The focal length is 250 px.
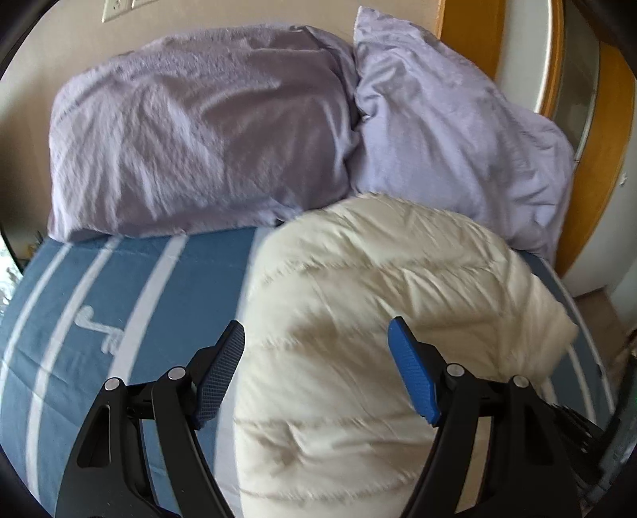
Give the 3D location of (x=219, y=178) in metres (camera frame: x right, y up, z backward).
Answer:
(-0.124, 0.101, -0.278)

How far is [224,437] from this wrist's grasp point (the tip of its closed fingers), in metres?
0.127

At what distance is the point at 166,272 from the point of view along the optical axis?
0.271 metres

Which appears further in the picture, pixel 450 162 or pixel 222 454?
pixel 450 162

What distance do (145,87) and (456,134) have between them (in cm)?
44.7

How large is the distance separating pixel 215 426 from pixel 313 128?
0.359 metres

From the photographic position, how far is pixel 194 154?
0.846ft

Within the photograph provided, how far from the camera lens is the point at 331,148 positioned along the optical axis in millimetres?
322

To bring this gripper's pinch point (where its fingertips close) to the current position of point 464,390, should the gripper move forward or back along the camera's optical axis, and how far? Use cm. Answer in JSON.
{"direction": "back", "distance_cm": 7.1}

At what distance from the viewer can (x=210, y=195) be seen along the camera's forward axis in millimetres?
289

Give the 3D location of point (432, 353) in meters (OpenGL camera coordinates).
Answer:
(0.044, -0.036, -0.082)

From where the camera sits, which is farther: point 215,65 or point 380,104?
point 380,104

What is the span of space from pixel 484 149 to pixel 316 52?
28.8 centimetres

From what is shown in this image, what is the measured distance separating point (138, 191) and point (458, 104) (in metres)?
0.471

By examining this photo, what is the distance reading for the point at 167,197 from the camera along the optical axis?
0.274 m

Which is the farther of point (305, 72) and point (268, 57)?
point (305, 72)

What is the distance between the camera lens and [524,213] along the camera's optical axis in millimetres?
364

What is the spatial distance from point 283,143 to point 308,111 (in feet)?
0.206

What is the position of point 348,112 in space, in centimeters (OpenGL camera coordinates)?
(4.6, 22.2, -32.2)

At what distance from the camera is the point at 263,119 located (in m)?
0.273

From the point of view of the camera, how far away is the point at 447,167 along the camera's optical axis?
303mm

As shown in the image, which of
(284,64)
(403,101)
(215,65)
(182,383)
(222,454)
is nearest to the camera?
(182,383)

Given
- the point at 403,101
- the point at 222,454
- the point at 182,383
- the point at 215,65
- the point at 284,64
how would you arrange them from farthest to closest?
the point at 403,101 > the point at 284,64 > the point at 215,65 > the point at 222,454 > the point at 182,383

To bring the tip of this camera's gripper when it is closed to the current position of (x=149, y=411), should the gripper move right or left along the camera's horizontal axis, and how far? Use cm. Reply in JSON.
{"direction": "left", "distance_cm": 5.6}

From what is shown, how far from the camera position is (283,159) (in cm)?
30.0

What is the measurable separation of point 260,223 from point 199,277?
12.5 centimetres

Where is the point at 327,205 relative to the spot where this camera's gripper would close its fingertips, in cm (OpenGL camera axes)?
(1.4, 11.6, -23.9)
